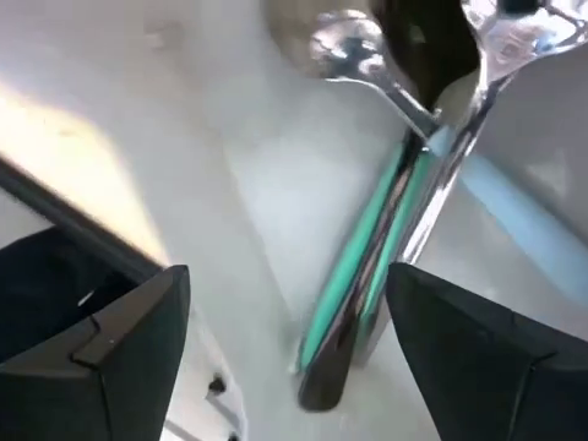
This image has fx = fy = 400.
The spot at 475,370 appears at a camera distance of 74 mm.
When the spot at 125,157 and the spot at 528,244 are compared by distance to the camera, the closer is the spot at 528,244.
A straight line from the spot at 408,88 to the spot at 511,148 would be 39 mm long.
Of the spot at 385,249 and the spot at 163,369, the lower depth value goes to the spot at 163,369.
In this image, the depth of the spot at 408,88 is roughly 116 mm.
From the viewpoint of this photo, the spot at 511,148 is 128 mm away.
